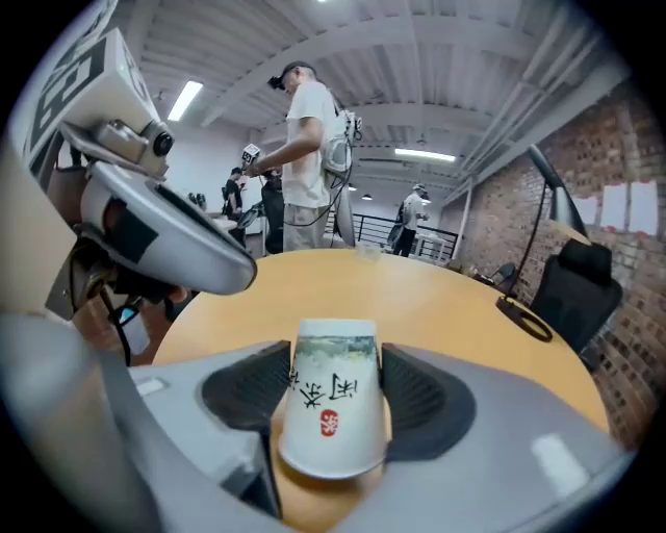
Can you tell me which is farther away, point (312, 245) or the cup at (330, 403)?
point (312, 245)
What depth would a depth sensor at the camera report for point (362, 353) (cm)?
8.2
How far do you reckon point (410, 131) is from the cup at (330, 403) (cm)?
411.4
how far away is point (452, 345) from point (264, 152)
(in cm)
526.6
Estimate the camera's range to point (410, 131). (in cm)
251.2
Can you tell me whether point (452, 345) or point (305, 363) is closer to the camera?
point (305, 363)
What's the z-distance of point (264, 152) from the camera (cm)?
366.9
